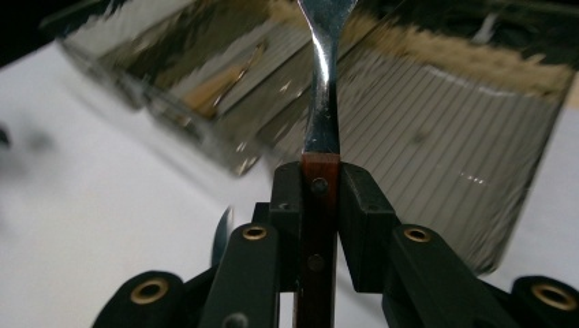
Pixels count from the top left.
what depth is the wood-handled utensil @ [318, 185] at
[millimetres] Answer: Around 90 mm.
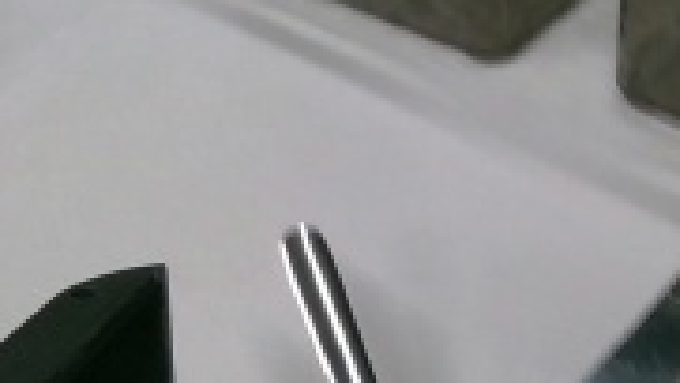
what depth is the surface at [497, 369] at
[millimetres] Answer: Around 177 mm.
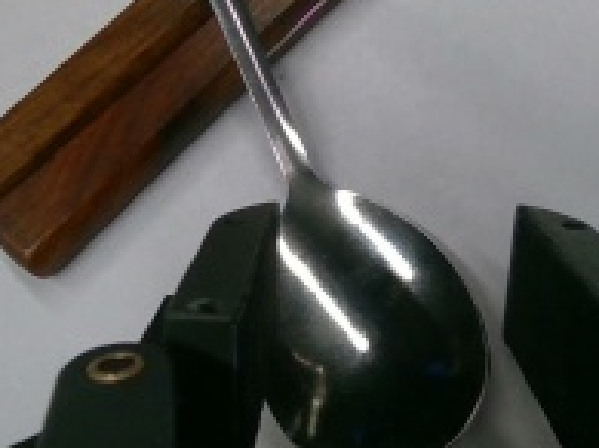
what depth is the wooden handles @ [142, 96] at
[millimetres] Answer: Around 131 mm.
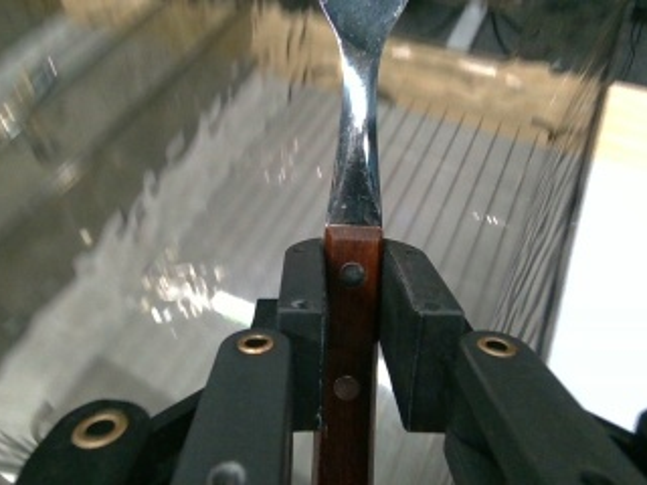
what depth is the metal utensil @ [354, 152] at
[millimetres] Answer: Around 89 mm.
